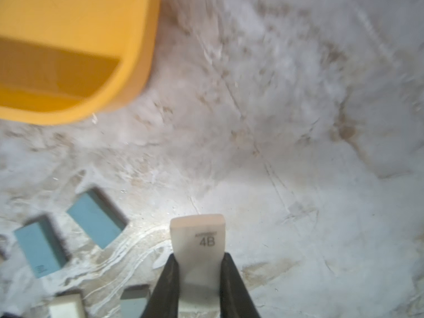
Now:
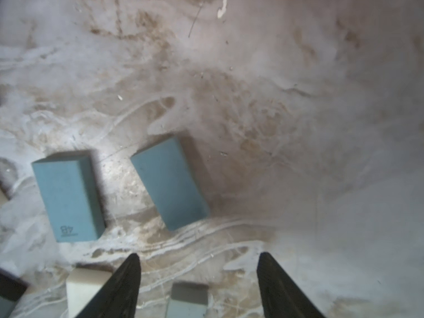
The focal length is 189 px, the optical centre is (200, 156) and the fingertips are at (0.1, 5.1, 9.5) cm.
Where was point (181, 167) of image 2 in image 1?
[96, 207]
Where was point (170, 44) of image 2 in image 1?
[73, 143]
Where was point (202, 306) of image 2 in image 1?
[143, 299]
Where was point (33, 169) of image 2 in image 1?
[15, 235]
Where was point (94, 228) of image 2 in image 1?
[57, 262]
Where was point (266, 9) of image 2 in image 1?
[116, 111]
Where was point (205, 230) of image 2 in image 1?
[131, 243]
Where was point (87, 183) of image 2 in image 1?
[46, 234]
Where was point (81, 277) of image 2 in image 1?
[59, 300]
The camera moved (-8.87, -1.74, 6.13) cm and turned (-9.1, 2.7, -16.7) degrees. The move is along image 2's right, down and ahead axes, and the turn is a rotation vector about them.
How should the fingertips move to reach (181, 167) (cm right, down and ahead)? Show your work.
In image 1: (96, 207)
Lens distortion: small
Corrected for the turn = (96, 207) rotated by (9.1, -2.7, 16.7) degrees = (80, 144)
Parallax in x = 80 − 181 = -101 px
Pixels from centre = 80 − 200 = -120 px
Depth = (focal length × move right − pixels from centre × move ahead) / parallax = (189 × (-8.87) − (-120) × 6.13) / (-101) = (-1676.43 − (-735.6)) / (-101) = -940.83 / (-101) = 9.3 cm
Right of the camera = (x − centre x) × depth / focal length = (181 − 200) × 9.3 / 189 = -0.9 cm
Down from the camera = (y − centre y) × depth / focal length = (167 − 156) × 9.3 / 189 = 0.5 cm
From the fingertips = (right, down, depth) − fingertips = (-0.9, 0.5, 9.3) − (0.1, 5.1, 9.5) = (-1.0, -4.6, -0.2) cm
Between the fingers? no
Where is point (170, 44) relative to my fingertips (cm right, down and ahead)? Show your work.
In image 1: (73, 143)
Lens distortion: small
Corrected for the turn = (73, 143) rotated by (9.1, -2.7, 16.7) degrees = (69, 71)
Parallax in x = 69 − 170 = -101 px
Pixels from centre = 69 − 200 = -131 px
Depth = (focal length × move right − pixels from centre × move ahead) / parallax = (189 × (-8.87) − (-131) × 6.13) / (-101) = (-1676.43 − (-803.03)) / (-101) = -873.4 / (-101) = 8.6 cm
Right of the camera ≈ -1.4 cm
Down from the camera ≈ -4.8 cm
From the fingertips = (right, down, depth) − fingertips = (-1.4, -4.8, 8.6) − (0.1, 5.1, 9.5) = (-1.5, -9.9, -0.9) cm
Between the fingers? no
